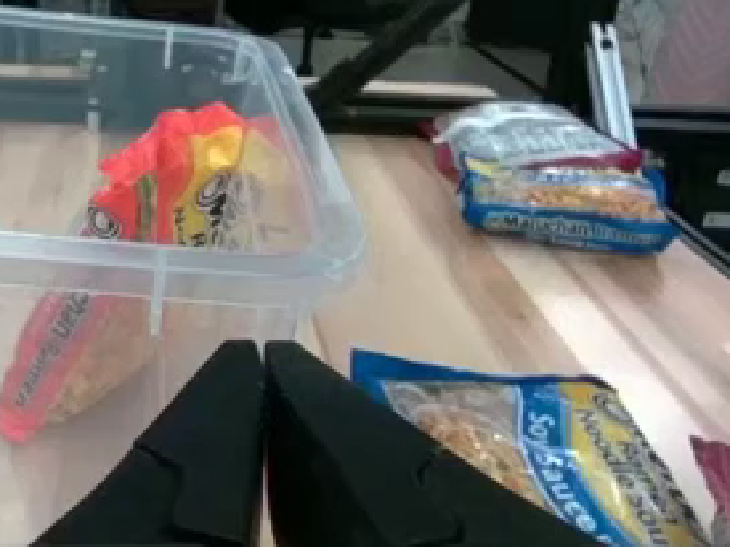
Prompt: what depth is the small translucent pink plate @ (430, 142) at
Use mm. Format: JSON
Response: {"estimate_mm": null}

Prompt: Is there an orange packet in view? Format: JSON
Response: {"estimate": true}

